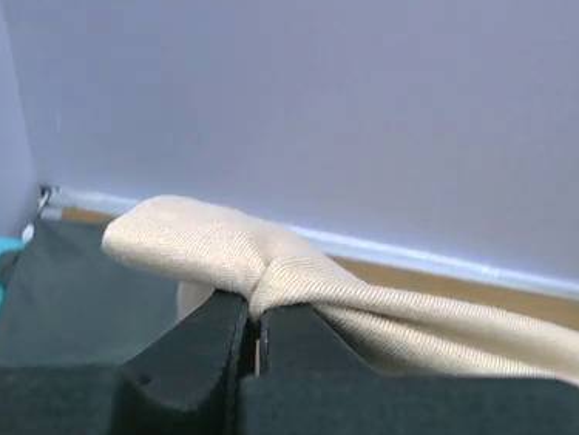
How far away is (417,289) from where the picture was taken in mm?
812

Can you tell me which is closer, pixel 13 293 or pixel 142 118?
pixel 13 293

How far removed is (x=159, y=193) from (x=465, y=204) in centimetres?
39.3

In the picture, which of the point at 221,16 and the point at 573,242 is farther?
the point at 573,242

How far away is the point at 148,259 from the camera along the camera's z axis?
0.415 feet

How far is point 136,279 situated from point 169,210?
1.744 feet

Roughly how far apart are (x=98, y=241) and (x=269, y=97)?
250 mm

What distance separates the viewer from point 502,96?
25.24 inches

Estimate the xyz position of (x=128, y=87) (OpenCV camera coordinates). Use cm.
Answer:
(-18.2, -14.8, 67.8)

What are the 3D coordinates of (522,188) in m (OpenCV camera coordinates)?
(0.282, -0.035, 0.729)

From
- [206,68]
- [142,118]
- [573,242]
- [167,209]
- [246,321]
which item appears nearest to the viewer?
[246,321]

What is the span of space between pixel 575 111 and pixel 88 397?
2.299 feet

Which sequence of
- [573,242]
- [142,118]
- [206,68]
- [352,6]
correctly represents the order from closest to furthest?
[352,6] → [206,68] → [142,118] → [573,242]

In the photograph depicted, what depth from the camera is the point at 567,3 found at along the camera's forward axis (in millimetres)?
562

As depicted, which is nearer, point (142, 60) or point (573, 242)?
point (142, 60)

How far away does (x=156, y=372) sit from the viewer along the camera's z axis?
7.8cm

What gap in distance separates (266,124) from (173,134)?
0.377 ft

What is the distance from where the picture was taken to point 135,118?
2.325 ft

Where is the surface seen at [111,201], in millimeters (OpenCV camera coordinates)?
(-238, -22, 810)

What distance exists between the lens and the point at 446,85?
0.638 metres

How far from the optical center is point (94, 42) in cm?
63.8

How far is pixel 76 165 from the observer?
0.772 metres

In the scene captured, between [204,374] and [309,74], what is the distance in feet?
1.945
